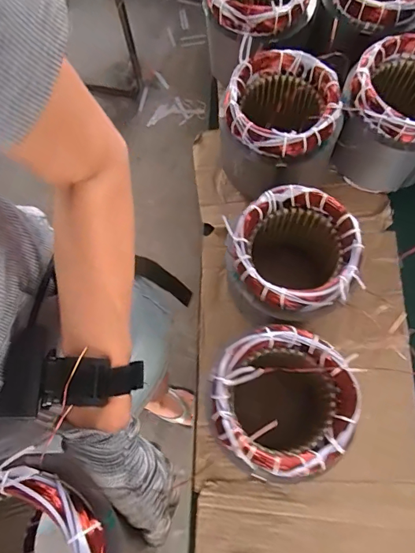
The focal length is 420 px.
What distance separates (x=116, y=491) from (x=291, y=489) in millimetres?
302

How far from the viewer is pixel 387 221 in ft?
2.061

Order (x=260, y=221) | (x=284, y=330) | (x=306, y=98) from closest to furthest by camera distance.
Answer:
1. (x=284, y=330)
2. (x=260, y=221)
3. (x=306, y=98)

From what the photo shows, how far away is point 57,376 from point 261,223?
0.283 m

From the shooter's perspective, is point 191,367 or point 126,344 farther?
point 191,367

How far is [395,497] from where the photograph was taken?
51.9 centimetres

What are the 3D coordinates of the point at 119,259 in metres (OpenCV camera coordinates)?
(-0.068, -0.013, 0.325)

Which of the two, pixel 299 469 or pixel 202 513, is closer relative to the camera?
pixel 299 469

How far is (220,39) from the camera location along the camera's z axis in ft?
1.943

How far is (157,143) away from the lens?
1.504 m

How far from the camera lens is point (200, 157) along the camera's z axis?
2.214ft

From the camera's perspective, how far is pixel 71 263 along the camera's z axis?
0.327m

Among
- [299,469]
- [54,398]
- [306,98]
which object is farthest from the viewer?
[306,98]

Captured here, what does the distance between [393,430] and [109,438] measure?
15.28 inches

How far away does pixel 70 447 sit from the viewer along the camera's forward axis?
0.307 meters

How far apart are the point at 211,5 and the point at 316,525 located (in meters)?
0.682

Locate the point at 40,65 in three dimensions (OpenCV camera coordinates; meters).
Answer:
(-0.086, -0.109, 0.218)

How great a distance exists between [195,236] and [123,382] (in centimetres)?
120.5

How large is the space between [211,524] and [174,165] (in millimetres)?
1205

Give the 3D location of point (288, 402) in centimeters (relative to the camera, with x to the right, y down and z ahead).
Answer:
(10.6, 16.4, 55.1)

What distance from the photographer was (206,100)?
151.2 cm

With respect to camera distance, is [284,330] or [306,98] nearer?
[284,330]

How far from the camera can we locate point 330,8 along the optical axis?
0.577m
